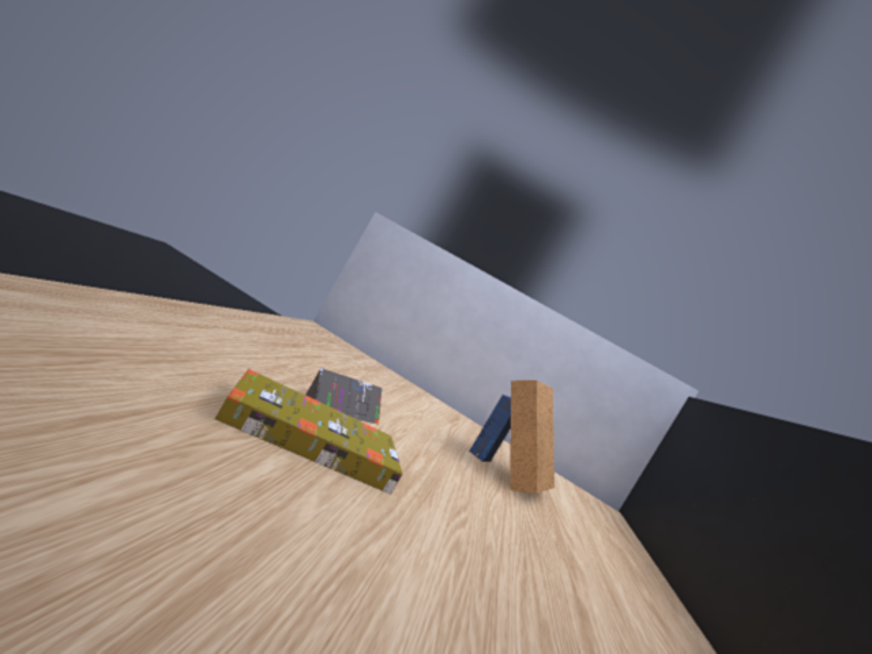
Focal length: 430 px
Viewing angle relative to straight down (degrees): 88
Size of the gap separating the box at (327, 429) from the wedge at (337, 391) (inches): 1.7
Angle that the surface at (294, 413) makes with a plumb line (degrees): 90
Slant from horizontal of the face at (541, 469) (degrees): 59
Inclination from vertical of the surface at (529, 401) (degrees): 1
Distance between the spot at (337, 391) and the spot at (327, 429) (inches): 5.8
